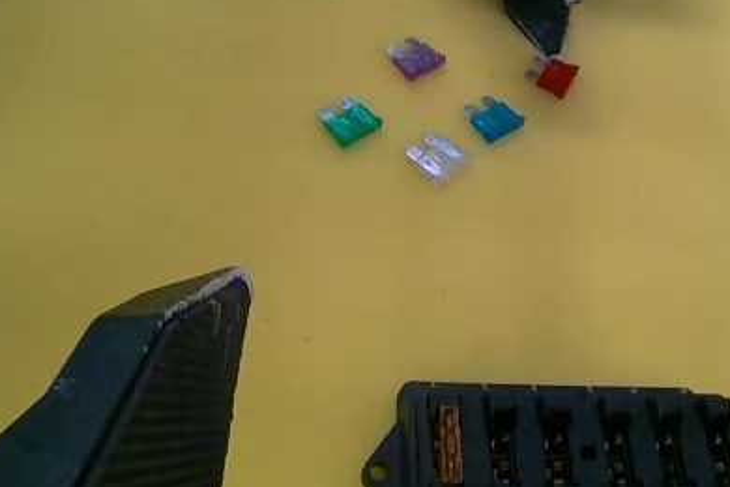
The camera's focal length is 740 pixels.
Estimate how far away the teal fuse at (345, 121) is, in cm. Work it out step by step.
Actual size ≈ 1.7 cm
Edge pixels: (327, 132), (368, 108)
Size in pixels = √((368 − 327)² + (132 − 108)²) = 48 px
Distance = focal length × actual size ÷ size in pixels = 740 × 1.7 ÷ 48 = 26.2 cm
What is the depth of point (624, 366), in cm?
23.4
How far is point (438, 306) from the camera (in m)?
0.23
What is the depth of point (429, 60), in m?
0.28
